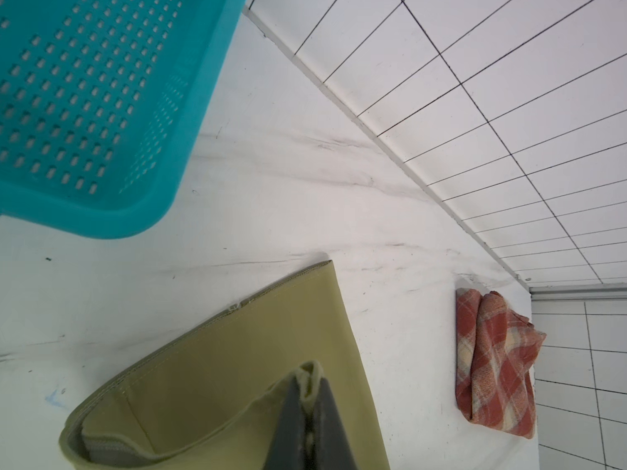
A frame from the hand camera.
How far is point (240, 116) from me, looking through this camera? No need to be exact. About 32 cm
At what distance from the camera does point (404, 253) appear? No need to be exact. About 48 cm
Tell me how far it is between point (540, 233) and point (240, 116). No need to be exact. About 63 cm
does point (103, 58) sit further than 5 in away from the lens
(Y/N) Y
